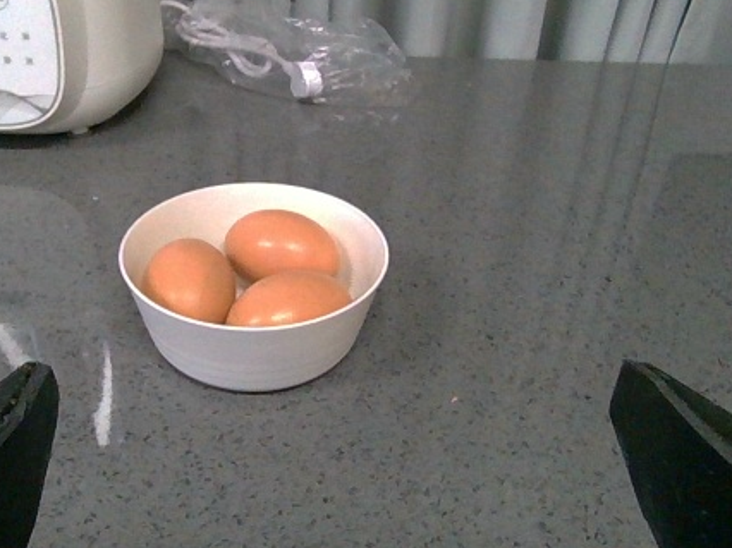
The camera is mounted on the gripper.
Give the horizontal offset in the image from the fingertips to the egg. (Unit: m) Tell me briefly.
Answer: I'd say 0.002 meters left.
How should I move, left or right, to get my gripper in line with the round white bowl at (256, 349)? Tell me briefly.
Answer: Left, as far as I can tell.
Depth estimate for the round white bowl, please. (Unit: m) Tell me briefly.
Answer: Approximately 0.262 meters.
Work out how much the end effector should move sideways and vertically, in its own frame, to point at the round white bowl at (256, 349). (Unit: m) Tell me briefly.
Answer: It's 0.012 meters left and 0.101 meters down.
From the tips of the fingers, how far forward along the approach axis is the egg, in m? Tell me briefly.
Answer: Estimated 0.198 meters.
